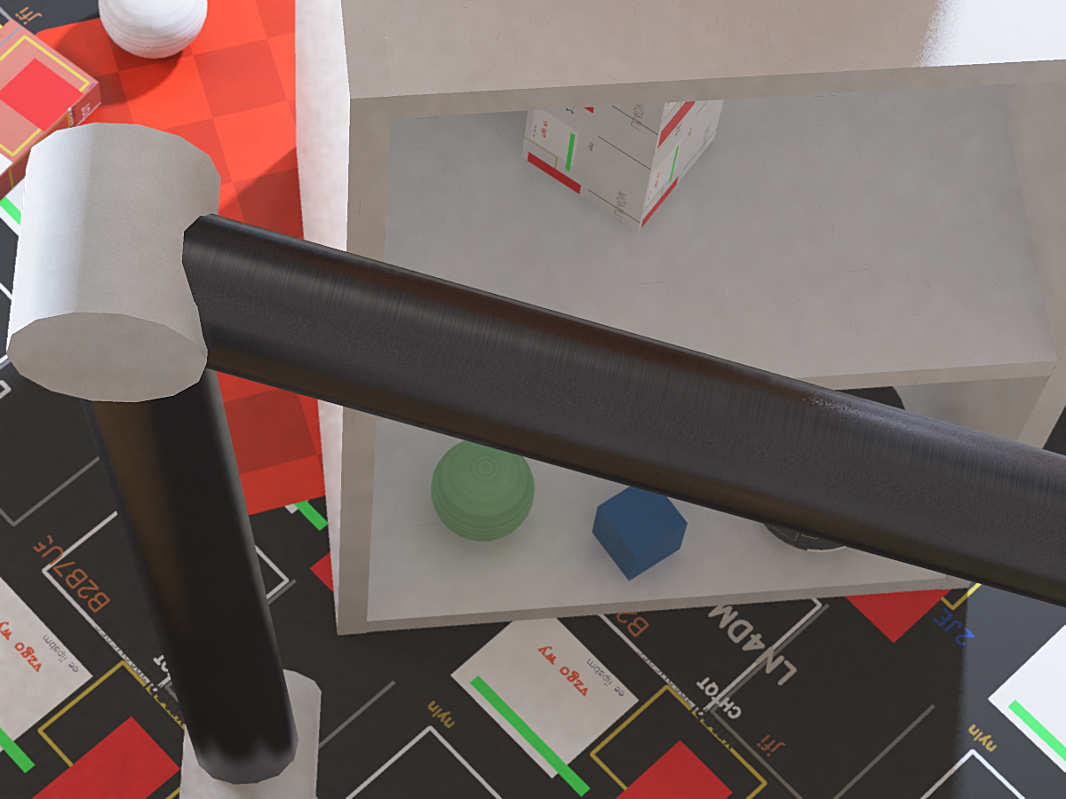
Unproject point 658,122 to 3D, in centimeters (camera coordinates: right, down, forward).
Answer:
(5.6, -12.4, 128.4)

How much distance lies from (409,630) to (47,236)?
70.2cm

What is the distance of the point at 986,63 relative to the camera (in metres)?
1.109

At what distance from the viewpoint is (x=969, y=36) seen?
3.655 ft

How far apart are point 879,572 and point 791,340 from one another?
0.281m

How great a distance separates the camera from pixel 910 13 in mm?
1117

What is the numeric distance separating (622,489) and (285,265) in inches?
27.92

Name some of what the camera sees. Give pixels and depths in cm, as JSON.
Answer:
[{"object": "cube", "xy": [639, 529], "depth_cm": 155.6}]

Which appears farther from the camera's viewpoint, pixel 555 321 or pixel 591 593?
pixel 591 593

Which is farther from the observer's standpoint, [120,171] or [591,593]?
[591,593]

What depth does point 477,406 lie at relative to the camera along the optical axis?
0.919 metres

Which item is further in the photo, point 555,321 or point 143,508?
point 143,508

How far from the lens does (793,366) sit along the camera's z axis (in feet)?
4.415

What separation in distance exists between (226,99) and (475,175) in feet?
1.244

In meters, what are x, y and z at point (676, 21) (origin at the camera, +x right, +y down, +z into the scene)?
(0.055, -0.146, 1.108)

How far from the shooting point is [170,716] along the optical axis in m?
1.545

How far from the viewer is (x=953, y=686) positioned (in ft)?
5.196

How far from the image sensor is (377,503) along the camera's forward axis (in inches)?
62.62
